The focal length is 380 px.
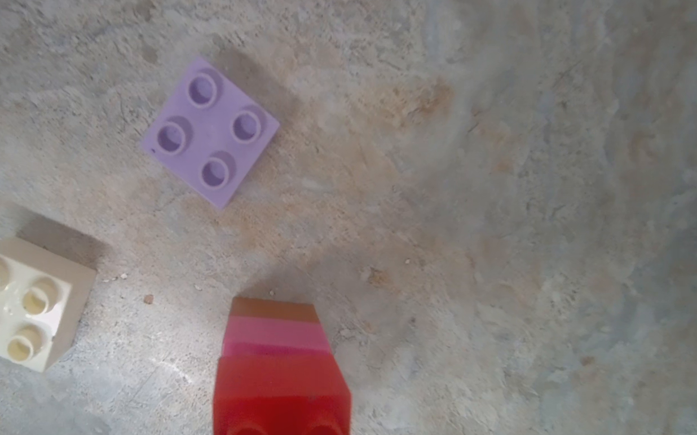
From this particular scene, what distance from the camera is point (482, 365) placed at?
0.16m

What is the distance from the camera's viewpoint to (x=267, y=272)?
0.14 m

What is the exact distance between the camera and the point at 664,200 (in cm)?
17.1

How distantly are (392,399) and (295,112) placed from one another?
0.11 meters

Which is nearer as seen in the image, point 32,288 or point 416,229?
point 32,288

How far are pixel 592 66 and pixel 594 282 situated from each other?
0.07 meters

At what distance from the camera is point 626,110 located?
16.3 cm

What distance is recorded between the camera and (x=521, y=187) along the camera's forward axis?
6.21 inches

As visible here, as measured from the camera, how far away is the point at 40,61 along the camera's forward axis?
115mm

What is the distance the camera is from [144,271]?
13.0 cm

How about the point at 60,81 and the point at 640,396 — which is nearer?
the point at 60,81

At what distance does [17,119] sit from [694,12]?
0.24 meters

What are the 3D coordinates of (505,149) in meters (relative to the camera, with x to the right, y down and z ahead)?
(0.055, -0.023, 0.155)

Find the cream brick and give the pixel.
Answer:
(17, 311)

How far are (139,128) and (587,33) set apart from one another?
0.530 ft

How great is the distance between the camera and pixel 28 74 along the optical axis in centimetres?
11.4

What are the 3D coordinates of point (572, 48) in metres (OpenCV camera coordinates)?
(0.076, -0.055, 0.156)

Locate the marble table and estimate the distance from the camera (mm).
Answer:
[572,174], 161 mm

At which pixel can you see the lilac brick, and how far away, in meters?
(210, 130), 0.113 meters
